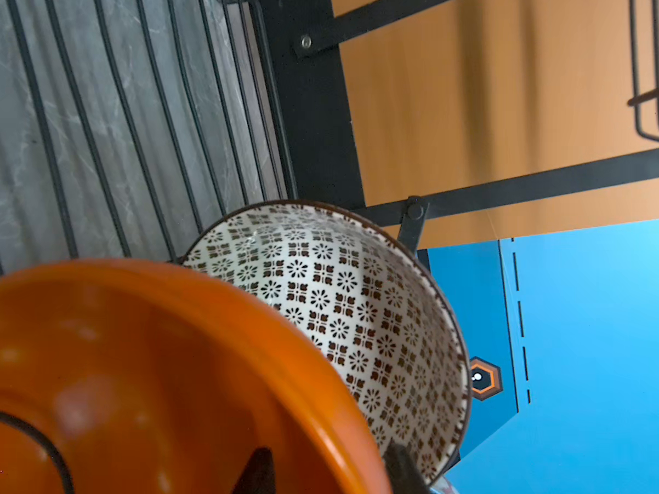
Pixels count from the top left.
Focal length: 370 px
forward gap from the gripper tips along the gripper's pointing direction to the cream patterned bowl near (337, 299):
3.5 in
